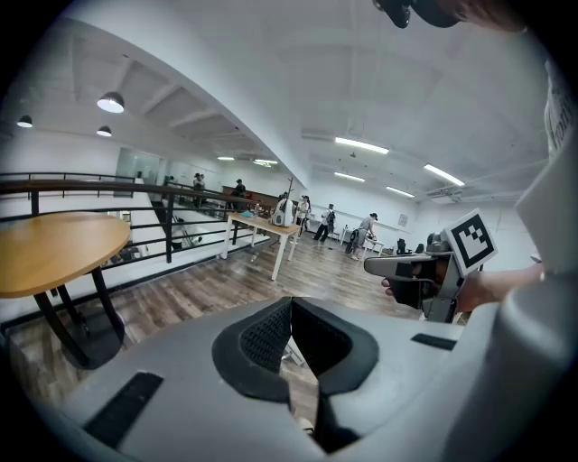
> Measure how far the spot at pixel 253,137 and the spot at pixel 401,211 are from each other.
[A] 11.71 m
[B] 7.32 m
[B] 7.32 m
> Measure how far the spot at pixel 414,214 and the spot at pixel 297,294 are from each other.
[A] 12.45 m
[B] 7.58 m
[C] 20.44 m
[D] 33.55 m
[B] 7.58 m
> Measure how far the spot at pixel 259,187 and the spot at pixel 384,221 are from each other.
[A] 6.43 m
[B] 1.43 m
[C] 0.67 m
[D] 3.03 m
[A] 6.43 m
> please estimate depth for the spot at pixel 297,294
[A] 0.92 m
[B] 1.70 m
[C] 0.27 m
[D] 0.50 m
[B] 1.70 m
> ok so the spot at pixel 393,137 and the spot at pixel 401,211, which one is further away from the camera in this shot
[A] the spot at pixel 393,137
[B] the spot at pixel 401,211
[B] the spot at pixel 401,211
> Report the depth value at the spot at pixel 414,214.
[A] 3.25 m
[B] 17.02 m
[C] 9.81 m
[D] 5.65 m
[D] 5.65 m
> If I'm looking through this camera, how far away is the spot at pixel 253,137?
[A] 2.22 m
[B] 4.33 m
[A] 2.22 m
